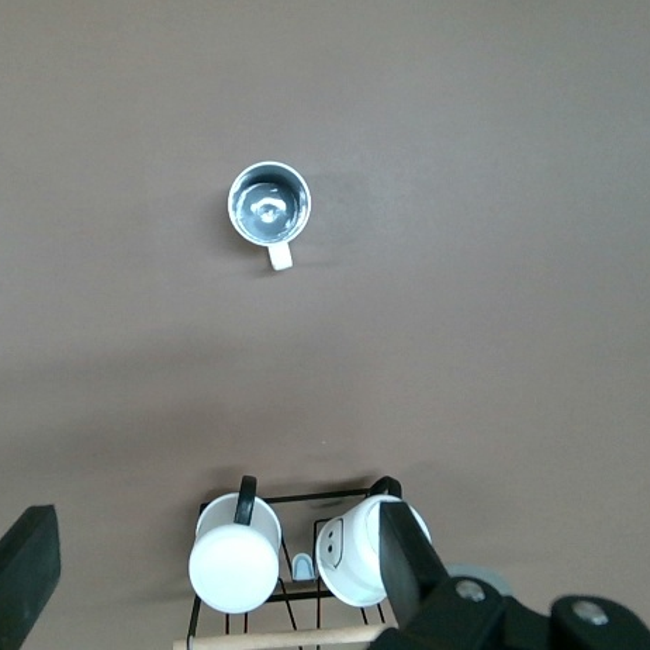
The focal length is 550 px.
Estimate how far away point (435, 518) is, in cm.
65.8
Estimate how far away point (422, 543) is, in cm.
12.4
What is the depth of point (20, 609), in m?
0.125
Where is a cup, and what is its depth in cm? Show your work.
Pixel: (234, 566)
Endpoints: (196, 541), (279, 547)
Size in the image = √((279 − 196)² + (547 − 541)²) = 83 px
Physical size ≈ 8.2 cm
Distance from the camera = focal length × physical size / size in the image = 550 × 8.2 / 83 = 54.3 cm
